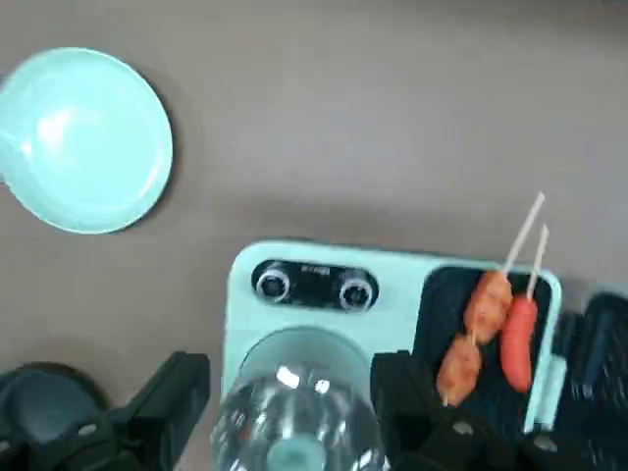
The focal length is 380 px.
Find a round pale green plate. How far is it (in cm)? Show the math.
Position in the image: (85, 134)
Edge pixels: (86, 49), (86, 233)
Span in the image = 233 - 49 = 184 px
Actual span ~ 19.8 cm
Depth = focal length * actual span / span in the image = 380 * 19.8 / 184 = 40.9 cm
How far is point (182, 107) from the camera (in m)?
0.43
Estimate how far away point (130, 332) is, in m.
0.47
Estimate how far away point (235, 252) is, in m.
0.45
